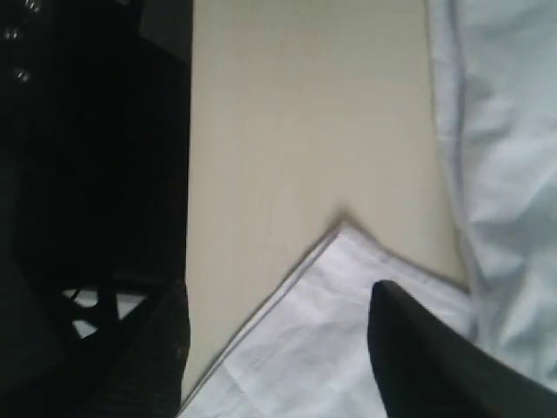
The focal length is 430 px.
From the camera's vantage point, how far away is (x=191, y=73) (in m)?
0.294

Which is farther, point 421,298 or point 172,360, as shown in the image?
point 421,298

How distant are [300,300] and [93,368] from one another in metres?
0.183

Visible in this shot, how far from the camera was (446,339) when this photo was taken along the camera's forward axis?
0.086 m

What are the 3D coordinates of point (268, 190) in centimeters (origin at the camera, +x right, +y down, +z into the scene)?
(-0.5, -0.2, 26.5)

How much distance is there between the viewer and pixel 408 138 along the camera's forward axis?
26.3cm

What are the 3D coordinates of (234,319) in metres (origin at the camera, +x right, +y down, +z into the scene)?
(-0.025, 0.074, 0.250)

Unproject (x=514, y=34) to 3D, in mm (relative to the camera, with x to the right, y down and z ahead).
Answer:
(145, -97, 264)

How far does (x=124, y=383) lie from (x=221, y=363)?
0.184 metres

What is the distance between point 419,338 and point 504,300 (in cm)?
17.9

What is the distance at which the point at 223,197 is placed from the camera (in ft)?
0.878

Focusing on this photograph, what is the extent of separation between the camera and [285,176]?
0.876 ft

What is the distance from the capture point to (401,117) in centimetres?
26.6

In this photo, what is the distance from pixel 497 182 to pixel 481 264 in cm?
4.7

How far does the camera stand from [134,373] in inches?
3.09

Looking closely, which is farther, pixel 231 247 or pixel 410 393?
pixel 231 247

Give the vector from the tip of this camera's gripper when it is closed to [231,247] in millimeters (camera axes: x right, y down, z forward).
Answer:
(-27, 1, 140)

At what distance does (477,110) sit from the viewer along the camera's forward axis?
0.258 m

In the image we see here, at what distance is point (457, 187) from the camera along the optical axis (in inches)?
10.02

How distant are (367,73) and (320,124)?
44 mm

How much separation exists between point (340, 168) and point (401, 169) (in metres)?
0.036

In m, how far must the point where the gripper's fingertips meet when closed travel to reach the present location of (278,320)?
0.134

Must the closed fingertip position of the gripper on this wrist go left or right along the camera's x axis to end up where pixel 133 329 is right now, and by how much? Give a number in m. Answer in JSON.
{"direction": "left", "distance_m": 0.029}

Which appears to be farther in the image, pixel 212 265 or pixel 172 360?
pixel 212 265

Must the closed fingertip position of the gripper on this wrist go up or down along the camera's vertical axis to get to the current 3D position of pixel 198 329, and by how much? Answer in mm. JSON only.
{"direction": "down", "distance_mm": 48}
